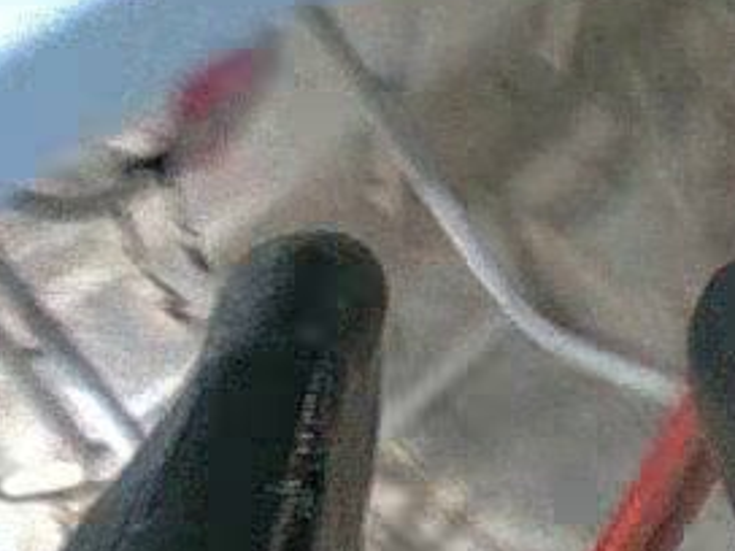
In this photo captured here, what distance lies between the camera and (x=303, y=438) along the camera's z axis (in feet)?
0.223

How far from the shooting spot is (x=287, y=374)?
0.074m

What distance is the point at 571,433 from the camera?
1.033 m

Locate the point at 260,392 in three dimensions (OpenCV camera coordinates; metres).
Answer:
(-0.007, 0.007, 0.072)

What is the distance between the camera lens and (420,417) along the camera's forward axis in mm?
1104

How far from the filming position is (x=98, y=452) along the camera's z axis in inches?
39.02

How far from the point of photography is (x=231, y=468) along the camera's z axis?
6.6cm

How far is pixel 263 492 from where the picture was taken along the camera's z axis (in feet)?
0.211

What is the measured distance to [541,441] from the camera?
103.6 cm

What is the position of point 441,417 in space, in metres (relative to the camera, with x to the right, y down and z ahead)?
(0.075, 0.140, 1.095)

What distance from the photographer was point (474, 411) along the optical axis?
1088mm

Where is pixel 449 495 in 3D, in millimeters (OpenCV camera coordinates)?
(78, 203, 1030)
